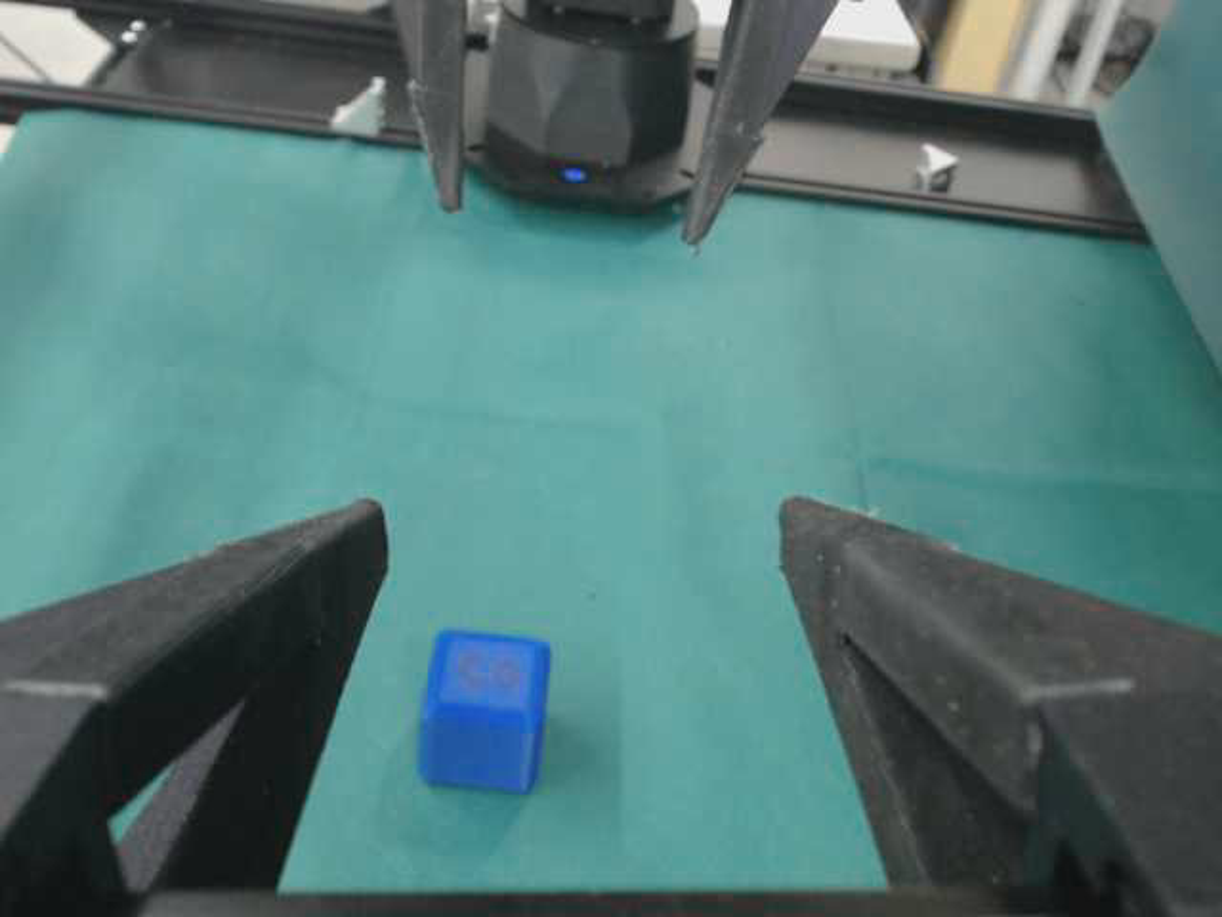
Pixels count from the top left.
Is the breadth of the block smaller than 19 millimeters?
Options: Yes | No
No
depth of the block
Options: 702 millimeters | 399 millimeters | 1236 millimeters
399 millimeters
